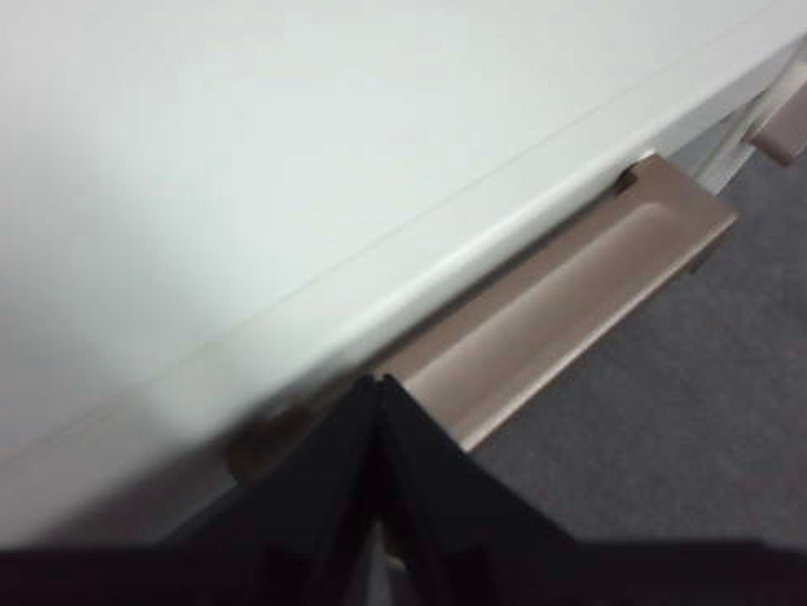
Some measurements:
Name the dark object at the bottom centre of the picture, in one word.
Gripper
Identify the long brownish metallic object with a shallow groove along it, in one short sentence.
It looks like a drawer or cabinet handle.
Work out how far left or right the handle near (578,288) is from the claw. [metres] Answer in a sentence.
The side-to-side move that centers the gripper on the handle near (578,288) is 0.04 meters right.
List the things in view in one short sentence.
A white furniture surface, brownish metallic handles, a dark gripper and a grey floor are in view.
